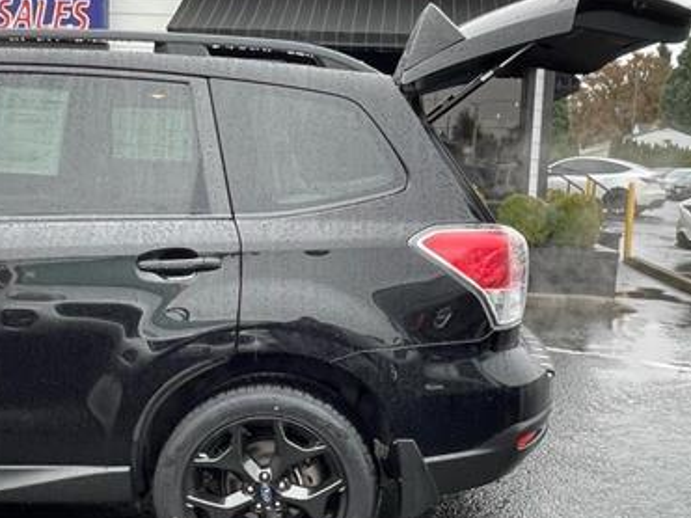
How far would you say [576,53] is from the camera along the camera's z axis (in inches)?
141

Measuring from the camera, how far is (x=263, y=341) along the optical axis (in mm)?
2834

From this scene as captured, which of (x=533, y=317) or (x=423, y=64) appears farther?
(x=533, y=317)

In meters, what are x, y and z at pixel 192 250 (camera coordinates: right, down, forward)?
(-0.50, -0.03, 2.86)

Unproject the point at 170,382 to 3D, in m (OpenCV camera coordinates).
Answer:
(-0.57, 0.40, 2.84)

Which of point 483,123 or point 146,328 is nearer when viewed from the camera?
point 146,328

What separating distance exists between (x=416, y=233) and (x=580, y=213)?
692cm

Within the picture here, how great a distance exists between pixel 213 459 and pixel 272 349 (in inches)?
16.6

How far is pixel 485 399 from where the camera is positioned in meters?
2.91

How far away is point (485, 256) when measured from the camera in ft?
9.62

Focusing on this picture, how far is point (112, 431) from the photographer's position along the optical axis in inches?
113

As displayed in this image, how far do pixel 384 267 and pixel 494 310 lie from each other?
1.35 feet

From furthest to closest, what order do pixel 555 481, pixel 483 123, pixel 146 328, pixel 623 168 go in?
pixel 623 168, pixel 483 123, pixel 555 481, pixel 146 328

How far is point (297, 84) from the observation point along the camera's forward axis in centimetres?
307

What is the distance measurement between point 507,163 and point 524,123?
0.54 meters

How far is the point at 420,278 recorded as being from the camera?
2.88 m

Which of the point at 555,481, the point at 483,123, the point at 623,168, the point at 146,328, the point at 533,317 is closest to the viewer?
the point at 146,328

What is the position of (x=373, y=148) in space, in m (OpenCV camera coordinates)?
(0.10, -0.38, 3.02)

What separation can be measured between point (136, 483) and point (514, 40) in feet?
6.75

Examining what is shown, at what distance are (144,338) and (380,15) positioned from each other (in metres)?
8.51

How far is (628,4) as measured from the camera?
3.26m

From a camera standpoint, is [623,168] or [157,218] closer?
[157,218]

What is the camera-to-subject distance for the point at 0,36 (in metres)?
3.29
